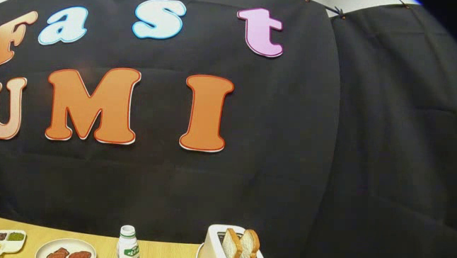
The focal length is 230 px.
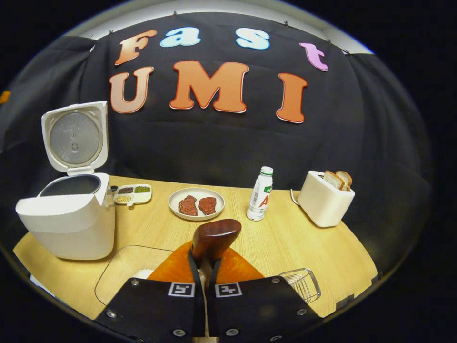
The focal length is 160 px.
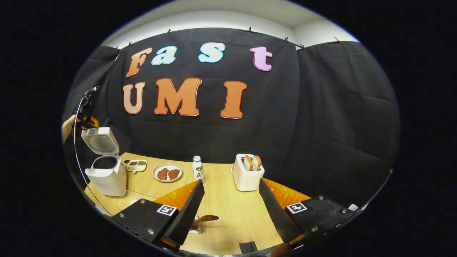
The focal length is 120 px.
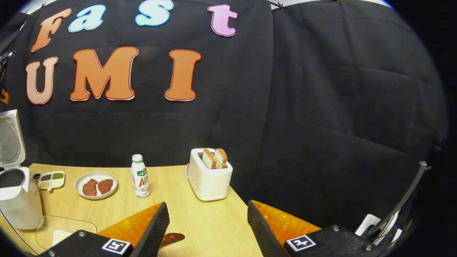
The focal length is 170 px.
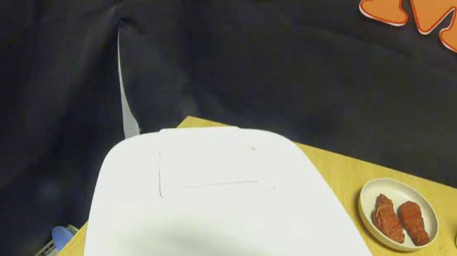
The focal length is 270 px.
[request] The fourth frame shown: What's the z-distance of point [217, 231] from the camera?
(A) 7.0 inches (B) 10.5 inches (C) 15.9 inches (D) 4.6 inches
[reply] C
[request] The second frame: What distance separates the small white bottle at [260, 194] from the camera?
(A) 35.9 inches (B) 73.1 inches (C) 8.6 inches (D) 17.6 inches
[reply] D
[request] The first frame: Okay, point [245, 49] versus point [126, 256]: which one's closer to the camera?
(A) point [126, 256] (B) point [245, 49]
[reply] A
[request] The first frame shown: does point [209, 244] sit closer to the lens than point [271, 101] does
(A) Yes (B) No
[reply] A
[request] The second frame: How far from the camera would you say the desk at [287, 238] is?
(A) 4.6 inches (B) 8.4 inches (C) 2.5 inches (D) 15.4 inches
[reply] D
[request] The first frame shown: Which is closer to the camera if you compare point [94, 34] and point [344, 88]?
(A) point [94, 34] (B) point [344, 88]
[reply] A
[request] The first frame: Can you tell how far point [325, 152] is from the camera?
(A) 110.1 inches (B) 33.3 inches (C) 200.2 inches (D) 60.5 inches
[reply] B
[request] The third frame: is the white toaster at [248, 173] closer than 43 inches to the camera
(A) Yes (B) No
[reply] A
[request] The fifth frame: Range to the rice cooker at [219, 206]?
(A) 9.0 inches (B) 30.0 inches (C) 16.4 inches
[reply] A
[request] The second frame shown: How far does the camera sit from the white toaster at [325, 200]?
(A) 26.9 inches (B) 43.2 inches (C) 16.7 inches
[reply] C
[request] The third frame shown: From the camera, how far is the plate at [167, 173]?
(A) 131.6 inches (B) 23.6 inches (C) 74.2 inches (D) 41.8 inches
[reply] B
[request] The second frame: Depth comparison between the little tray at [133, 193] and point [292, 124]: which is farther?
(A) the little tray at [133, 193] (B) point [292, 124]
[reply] B
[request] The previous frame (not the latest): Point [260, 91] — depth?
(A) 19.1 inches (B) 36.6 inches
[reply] B
